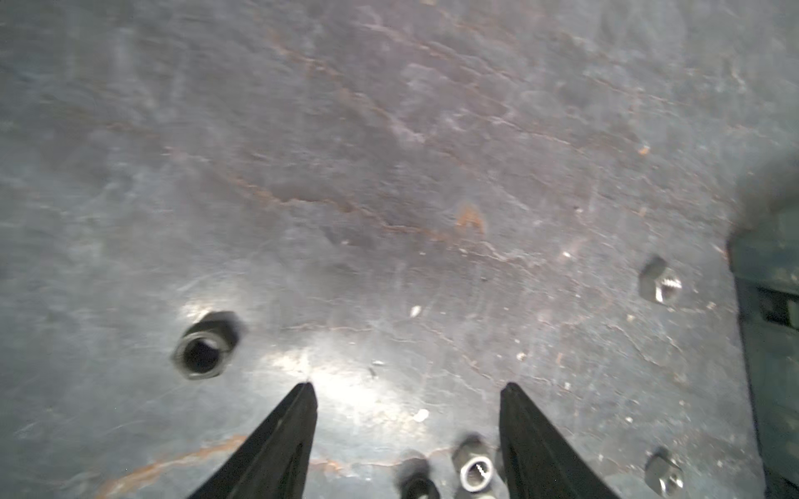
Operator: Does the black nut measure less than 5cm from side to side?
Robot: yes
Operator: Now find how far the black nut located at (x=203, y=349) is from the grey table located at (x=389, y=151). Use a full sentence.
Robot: As the crow flies, the grey table to the black nut is 12.5cm.
